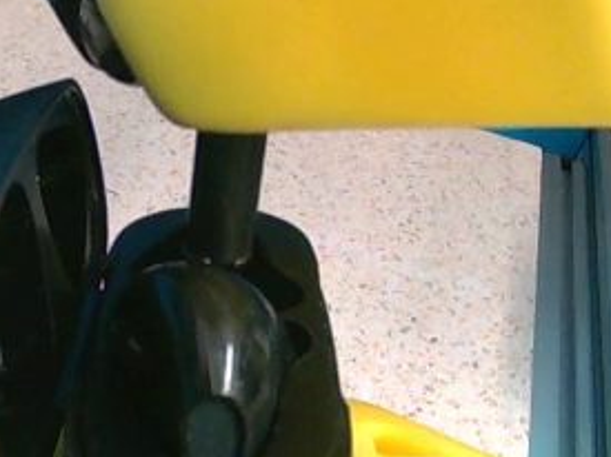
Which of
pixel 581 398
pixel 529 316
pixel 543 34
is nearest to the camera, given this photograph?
pixel 543 34

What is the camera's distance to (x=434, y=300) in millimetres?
497

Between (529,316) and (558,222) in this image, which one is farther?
(558,222)

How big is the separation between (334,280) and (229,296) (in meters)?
0.430

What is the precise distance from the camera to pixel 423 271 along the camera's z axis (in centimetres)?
51.5

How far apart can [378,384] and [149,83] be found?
0.389 m

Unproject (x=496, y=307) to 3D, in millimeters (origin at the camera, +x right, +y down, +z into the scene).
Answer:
(104, 42, 504)

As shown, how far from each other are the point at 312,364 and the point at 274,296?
12mm

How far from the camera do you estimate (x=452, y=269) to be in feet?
1.709

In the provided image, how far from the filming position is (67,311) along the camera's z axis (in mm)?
76

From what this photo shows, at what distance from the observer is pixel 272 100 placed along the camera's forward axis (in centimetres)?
6.4

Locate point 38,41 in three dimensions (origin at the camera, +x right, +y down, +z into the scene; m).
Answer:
(-0.199, -0.140, 0.620)

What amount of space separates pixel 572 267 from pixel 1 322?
529 mm

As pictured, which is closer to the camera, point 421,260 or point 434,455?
point 434,455

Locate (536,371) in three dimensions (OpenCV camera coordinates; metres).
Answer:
(0.118, 0.073, 0.477)

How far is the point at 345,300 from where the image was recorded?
48.1cm

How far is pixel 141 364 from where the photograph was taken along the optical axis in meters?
0.064

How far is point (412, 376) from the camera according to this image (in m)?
0.452

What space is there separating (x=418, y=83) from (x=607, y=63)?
0.039 feet

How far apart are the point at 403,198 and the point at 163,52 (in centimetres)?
50.6

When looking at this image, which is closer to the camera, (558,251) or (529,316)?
(529,316)

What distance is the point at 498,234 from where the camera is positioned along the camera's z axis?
1.826 feet

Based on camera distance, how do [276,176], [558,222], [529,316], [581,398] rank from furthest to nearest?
1. [558,222]
2. [276,176]
3. [529,316]
4. [581,398]
